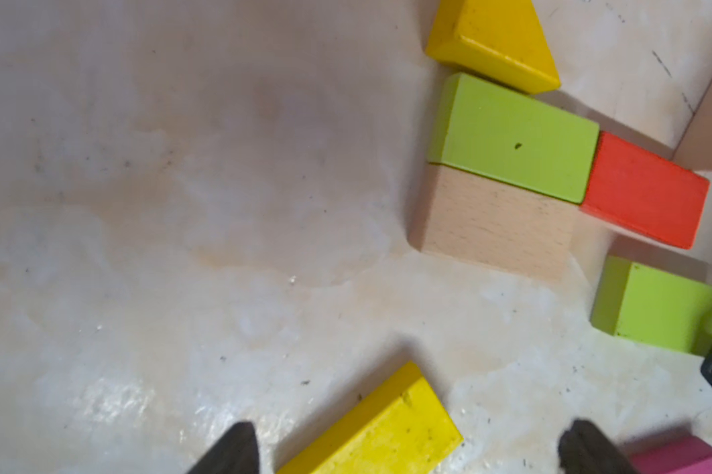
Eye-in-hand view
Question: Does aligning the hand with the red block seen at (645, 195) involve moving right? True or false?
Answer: True.

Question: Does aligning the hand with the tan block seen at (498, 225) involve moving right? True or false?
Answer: True.

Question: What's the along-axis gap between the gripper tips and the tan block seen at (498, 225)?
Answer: Roughly 7.7 cm.

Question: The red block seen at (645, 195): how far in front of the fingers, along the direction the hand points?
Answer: Roughly 9.8 cm.

